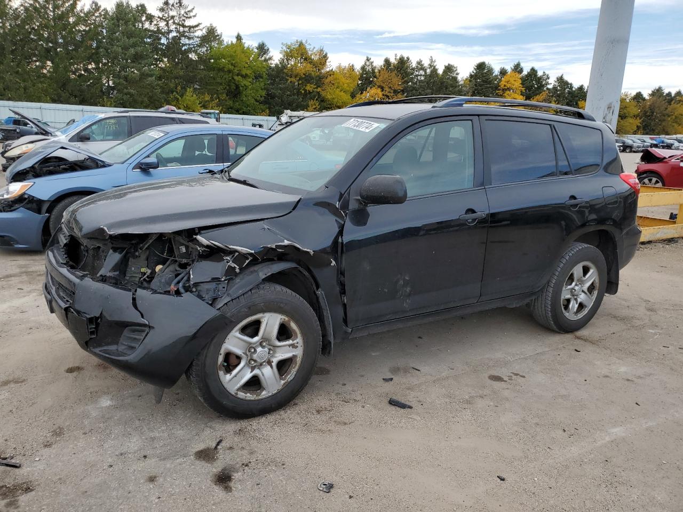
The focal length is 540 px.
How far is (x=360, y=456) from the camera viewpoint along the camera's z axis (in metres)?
2.85

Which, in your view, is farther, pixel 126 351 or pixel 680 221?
pixel 680 221

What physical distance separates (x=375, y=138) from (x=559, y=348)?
7.85ft

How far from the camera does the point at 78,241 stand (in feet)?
11.3

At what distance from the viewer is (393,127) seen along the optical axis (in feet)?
11.7

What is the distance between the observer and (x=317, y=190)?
132 inches

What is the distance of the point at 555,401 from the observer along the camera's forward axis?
354 cm

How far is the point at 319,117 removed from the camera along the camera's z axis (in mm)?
4320

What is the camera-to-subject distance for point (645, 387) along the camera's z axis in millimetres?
3809

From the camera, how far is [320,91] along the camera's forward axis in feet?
229

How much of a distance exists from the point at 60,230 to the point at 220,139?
4004 millimetres

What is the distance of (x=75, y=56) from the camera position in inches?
2094

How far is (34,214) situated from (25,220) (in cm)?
11

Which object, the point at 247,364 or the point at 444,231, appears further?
the point at 444,231

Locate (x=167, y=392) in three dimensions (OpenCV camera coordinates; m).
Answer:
(-1.11, 0.87, 3.43)

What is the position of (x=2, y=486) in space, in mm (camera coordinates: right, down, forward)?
(-1564, 1065, 2486)

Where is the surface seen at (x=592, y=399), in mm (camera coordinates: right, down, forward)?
(1669, 958, 3590)

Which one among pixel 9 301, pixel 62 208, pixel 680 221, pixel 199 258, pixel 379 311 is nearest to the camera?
pixel 199 258

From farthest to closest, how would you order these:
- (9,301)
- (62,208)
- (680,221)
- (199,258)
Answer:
(680,221), (62,208), (9,301), (199,258)

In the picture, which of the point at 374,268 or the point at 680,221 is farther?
the point at 680,221

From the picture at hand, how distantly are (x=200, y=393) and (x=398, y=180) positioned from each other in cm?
165

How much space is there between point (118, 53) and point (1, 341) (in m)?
57.9

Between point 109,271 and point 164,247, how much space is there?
321 millimetres
